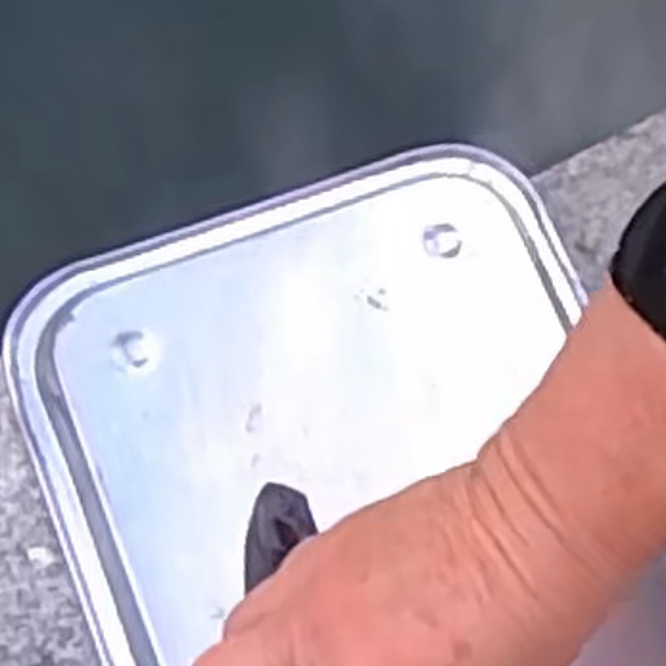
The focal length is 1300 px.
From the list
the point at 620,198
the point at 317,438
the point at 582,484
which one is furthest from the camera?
the point at 620,198

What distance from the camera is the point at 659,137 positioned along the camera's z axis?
63.0cm

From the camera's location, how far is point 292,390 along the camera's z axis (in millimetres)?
474

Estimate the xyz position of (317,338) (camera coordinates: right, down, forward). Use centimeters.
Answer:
(-0.6, 0.2, 48.2)

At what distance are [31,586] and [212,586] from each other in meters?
0.07

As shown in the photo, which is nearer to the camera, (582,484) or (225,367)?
(582,484)

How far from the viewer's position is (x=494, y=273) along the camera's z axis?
49.8 cm

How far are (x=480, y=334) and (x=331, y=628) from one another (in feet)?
0.50

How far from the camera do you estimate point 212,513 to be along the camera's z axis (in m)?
0.45

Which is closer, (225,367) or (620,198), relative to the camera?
(225,367)

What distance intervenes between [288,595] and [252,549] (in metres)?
0.07

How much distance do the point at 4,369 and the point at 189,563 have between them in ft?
0.36

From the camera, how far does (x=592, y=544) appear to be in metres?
0.35

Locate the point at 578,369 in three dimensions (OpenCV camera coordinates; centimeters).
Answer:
(6.8, 1.0, 35.6)

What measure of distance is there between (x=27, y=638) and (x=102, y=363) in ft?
0.34

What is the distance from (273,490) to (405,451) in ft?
0.16

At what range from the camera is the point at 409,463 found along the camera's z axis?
46.1 centimetres

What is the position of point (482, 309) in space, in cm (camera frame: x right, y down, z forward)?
(5.6, -0.8, 48.7)

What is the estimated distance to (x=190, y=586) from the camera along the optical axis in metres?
0.44

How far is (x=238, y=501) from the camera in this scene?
45.6 centimetres

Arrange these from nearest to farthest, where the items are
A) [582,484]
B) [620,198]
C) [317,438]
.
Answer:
[582,484] → [317,438] → [620,198]

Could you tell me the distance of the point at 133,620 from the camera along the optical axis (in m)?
0.45
